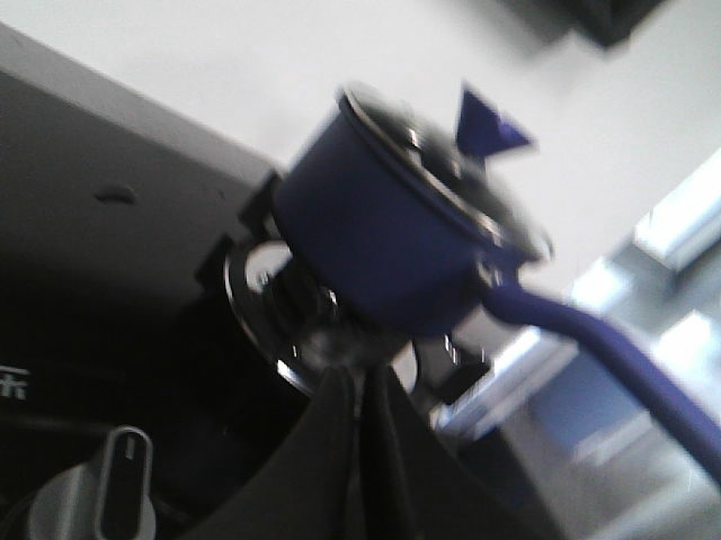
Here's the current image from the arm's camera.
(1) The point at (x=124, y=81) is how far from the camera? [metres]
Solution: about 0.518 m
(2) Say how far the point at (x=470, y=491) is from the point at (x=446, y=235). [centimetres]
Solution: about 22.0 cm
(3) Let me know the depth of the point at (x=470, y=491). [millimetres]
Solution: about 71 mm
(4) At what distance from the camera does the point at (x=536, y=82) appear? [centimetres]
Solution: about 65.6 cm
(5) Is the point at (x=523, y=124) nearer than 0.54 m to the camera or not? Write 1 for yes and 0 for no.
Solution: 0
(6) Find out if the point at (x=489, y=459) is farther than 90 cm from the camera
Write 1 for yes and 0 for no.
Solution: 0
